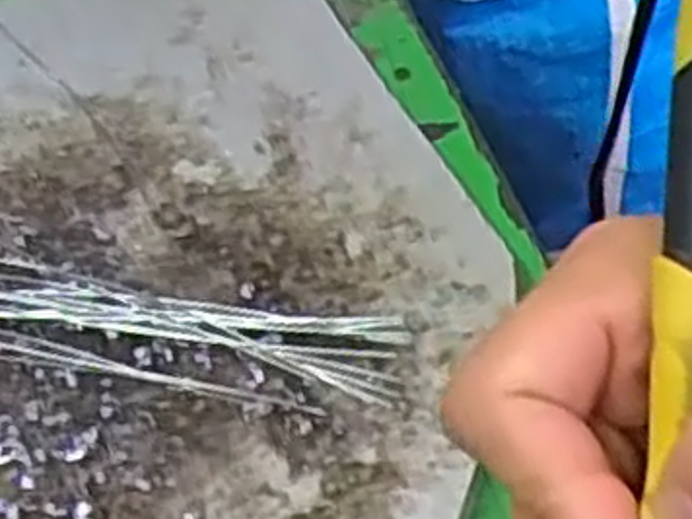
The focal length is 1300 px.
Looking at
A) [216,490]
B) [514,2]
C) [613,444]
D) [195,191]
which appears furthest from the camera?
[514,2]

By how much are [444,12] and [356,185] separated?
0.35 metres

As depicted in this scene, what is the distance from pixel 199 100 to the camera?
1.228 ft

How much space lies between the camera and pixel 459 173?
13.66 inches

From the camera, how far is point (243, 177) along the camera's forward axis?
346 mm

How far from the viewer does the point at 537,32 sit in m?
0.67

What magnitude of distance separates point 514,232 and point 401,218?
0.03 m

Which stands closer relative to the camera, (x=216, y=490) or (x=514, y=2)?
(x=216, y=490)

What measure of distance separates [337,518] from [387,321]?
0.05 meters

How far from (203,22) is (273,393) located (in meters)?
0.15

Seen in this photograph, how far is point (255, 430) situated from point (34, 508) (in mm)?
49

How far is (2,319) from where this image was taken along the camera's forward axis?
0.32 meters

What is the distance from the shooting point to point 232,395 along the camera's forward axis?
292 mm

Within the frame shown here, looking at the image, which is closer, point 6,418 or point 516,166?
point 6,418

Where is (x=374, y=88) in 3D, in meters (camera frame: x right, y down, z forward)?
(0.008, -0.048, 0.366)

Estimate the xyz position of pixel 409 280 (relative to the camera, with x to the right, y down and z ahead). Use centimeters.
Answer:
(1.5, 0.5, 31.1)

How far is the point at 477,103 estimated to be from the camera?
71.5cm

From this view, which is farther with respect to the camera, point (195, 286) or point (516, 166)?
point (516, 166)

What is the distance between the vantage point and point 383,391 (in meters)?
0.29

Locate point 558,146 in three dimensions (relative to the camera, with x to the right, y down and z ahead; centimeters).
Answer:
(12.2, -6.5, 73.9)

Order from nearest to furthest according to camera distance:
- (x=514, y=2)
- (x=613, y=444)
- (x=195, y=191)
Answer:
(x=613, y=444)
(x=195, y=191)
(x=514, y=2)

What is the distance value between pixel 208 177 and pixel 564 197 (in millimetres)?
453

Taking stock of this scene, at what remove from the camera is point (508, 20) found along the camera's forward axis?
0.67 m
